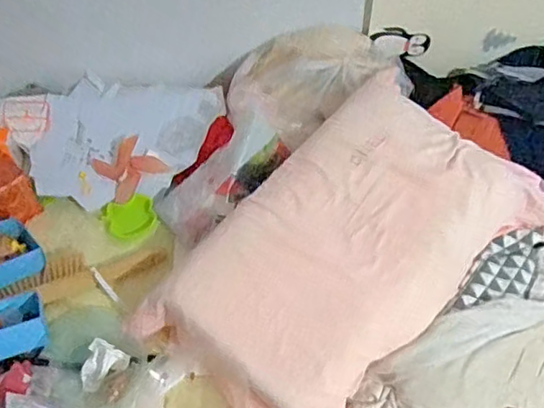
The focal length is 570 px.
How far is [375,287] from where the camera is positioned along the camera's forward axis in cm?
90.3

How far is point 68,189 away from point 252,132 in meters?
0.400

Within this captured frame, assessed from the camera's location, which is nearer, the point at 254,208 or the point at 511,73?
the point at 254,208

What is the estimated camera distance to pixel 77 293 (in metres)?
1.020

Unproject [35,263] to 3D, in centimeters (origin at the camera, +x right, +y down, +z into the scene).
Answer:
(-43.9, 11.0, 102.8)

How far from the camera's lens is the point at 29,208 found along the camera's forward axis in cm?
109.0

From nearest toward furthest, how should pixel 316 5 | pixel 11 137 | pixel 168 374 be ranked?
pixel 168 374 → pixel 11 137 → pixel 316 5

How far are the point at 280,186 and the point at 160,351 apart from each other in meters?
0.343

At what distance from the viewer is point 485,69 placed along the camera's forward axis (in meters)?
1.242

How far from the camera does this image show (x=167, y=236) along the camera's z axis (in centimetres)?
107.1

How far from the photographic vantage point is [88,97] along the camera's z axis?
4.080 ft

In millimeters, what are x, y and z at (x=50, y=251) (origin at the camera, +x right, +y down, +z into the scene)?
(-423, 90, 1056)

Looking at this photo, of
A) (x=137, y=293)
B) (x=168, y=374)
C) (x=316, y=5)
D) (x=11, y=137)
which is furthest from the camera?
(x=316, y=5)

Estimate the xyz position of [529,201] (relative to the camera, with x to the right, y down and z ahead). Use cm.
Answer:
(45.0, -0.2, 103.7)

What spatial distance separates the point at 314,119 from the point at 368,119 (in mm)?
161

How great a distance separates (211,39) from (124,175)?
0.464 metres

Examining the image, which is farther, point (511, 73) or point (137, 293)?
point (511, 73)

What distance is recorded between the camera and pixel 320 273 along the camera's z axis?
2.978ft

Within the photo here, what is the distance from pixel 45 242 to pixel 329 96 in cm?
62.5

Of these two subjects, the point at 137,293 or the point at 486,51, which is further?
the point at 486,51

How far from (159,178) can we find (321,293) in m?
0.443

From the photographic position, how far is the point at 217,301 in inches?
35.15

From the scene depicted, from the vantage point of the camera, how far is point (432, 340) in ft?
2.988
